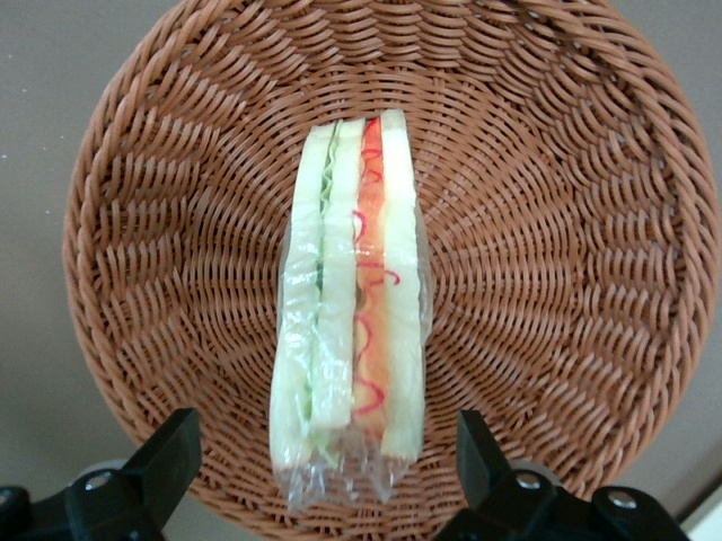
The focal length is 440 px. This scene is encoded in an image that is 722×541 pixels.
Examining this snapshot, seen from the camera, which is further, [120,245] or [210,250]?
[210,250]

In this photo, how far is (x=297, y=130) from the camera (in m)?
0.22

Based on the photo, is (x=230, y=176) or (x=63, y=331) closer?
(x=230, y=176)

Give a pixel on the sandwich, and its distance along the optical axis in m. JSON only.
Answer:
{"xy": [348, 317], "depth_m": 0.145}

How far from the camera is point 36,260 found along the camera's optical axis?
0.851ft

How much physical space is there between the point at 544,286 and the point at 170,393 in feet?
0.68

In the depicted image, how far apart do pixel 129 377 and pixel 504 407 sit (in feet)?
0.67

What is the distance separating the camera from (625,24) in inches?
6.51

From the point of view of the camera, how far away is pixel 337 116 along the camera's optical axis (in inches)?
8.64

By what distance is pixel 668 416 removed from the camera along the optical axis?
20.2cm

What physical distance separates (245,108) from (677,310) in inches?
8.78

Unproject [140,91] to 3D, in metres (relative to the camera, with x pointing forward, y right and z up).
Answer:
(0.181, -0.093, 0.077)

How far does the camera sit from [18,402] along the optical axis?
0.925 ft

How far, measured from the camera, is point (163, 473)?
0.12 meters

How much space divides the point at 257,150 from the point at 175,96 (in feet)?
0.15

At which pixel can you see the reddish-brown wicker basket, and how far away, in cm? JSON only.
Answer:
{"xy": [542, 225], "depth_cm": 22.8}

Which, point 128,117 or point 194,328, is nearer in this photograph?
point 128,117

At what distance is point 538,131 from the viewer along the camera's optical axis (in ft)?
0.72

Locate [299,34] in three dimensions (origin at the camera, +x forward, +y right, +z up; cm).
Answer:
(19.3, -2.9, 10.8)
